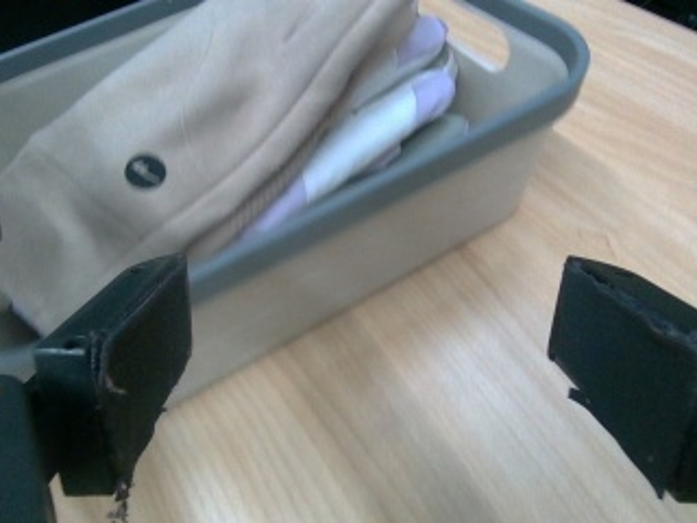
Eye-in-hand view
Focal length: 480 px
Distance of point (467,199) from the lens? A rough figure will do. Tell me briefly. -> 21 centimetres or so.
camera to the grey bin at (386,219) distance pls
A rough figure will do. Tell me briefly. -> It's roughly 19 centimetres from the lens.
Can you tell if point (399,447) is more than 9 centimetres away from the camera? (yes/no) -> yes
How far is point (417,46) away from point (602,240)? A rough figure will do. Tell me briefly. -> Just about 14 centimetres.
